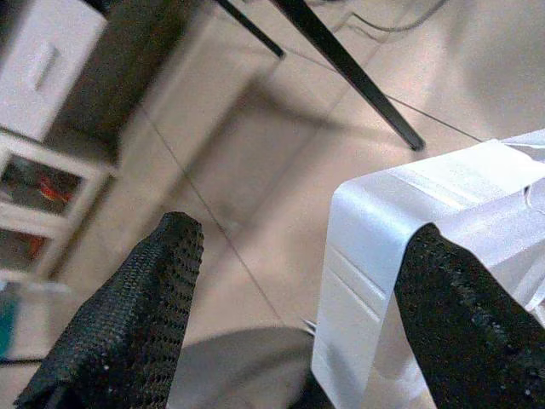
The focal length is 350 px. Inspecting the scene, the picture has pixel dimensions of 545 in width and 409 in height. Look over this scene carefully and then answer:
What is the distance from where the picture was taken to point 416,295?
0.267ft

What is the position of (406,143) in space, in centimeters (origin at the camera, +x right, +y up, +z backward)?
(26.8, 11.7, -70.5)

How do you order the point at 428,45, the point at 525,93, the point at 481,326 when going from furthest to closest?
the point at 428,45, the point at 525,93, the point at 481,326

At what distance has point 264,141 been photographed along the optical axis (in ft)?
3.197

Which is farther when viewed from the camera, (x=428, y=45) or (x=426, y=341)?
(x=428, y=45)

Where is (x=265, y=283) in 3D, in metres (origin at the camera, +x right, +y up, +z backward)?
(-0.023, -0.199, -0.844)

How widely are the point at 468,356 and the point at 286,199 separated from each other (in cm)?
80.0

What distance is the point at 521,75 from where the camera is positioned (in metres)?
0.602

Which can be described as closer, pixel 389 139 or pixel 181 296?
pixel 181 296

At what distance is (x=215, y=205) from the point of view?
3.419 feet

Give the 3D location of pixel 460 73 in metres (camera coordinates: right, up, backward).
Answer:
(0.360, 0.248, -0.672)

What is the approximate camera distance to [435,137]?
0.670 m

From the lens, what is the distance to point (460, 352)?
6.5cm

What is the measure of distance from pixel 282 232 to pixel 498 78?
53.4cm

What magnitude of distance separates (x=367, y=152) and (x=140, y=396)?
2.442ft

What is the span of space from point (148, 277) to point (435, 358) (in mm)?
62

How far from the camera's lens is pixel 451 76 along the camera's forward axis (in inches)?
26.85

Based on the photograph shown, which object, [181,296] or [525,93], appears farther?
[525,93]

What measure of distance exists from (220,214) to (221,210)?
0.51 inches

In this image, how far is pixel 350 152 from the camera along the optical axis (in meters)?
0.782

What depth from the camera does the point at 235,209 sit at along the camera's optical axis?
977mm

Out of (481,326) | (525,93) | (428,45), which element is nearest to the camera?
(481,326)
